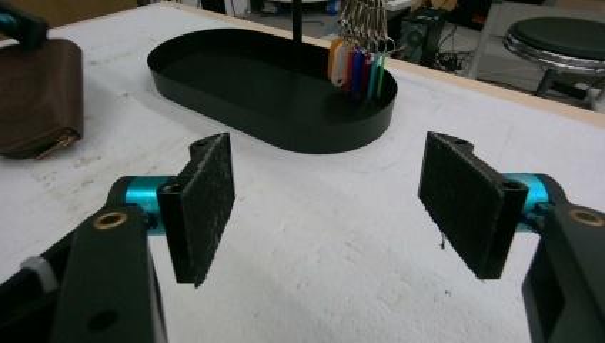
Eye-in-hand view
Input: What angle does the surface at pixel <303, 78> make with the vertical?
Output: 87 degrees
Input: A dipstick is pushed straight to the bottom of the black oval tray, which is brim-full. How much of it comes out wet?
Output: 28 mm
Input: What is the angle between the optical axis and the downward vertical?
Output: 48 degrees
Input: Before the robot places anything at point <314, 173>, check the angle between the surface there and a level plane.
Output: 0 degrees
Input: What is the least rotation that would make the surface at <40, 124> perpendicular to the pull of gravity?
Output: 32 degrees
